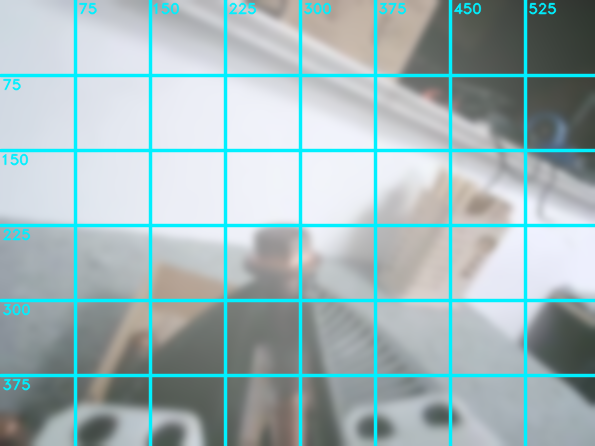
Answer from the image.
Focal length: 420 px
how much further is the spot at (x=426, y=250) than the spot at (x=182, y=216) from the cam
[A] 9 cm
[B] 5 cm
A
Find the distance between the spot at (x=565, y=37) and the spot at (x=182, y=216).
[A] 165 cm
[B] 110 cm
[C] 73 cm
B
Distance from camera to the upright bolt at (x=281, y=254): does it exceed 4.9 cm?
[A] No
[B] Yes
B
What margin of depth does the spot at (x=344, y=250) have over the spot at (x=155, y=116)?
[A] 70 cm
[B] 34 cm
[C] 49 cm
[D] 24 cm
D
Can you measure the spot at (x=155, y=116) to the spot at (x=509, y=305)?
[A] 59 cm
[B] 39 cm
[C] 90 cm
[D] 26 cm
C
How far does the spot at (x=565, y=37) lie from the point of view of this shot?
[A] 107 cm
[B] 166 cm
A
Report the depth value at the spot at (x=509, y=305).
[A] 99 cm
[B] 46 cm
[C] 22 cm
A
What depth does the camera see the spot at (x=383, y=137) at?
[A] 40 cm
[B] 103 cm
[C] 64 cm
C
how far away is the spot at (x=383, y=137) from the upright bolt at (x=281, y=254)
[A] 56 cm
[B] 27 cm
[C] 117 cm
A
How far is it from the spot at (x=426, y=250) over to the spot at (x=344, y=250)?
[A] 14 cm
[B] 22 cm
A
